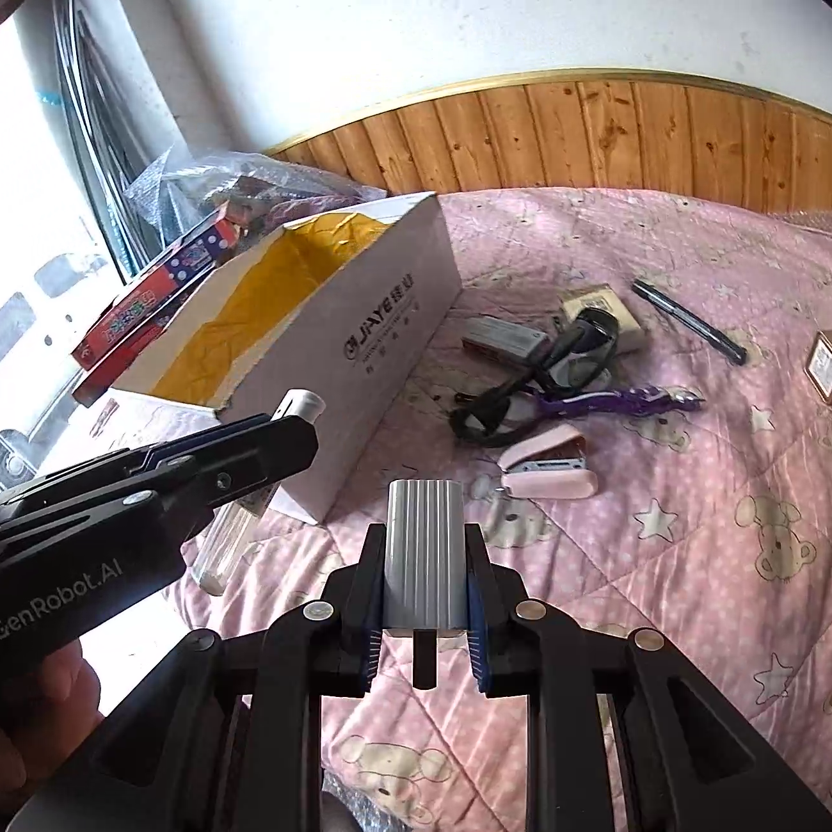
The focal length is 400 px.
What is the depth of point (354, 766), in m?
0.158
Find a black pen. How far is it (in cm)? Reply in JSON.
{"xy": [736, 353], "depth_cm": 24.5}
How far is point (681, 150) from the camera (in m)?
0.404
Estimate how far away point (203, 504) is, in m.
0.091
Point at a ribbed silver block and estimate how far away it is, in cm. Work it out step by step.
Location: (424, 570)
Endpoints: (385, 558), (464, 558)
Apparent size = 464 - 385 = 79 px
Actual size ≈ 2.0 cm
Distance = focal length * actual size / apparent size = 400 * 2.0 / 79 = 10.1 cm
